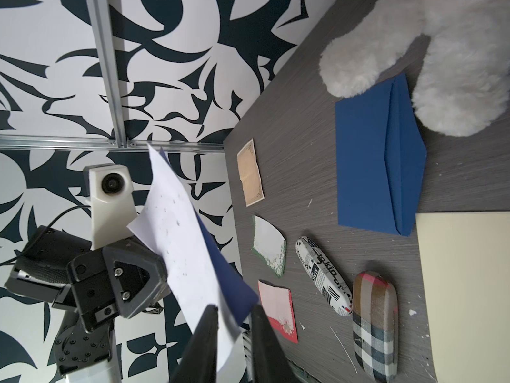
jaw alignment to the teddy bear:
21 cm to the right, 12 cm up
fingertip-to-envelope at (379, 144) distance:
36 cm
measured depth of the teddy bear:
20 cm
